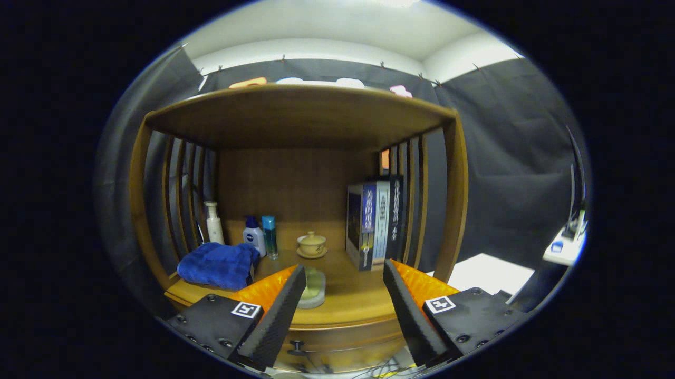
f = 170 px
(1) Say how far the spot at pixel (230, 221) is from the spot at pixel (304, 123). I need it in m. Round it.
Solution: I'd say 0.43 meters.
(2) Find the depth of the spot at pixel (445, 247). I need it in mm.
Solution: I'd say 222 millimeters.
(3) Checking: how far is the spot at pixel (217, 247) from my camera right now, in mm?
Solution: Depth: 304 millimeters.
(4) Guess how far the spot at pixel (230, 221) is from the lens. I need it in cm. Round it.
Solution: Approximately 47 centimeters.
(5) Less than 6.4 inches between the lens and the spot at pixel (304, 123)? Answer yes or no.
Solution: No.
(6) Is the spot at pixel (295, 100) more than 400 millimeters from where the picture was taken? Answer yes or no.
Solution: No.
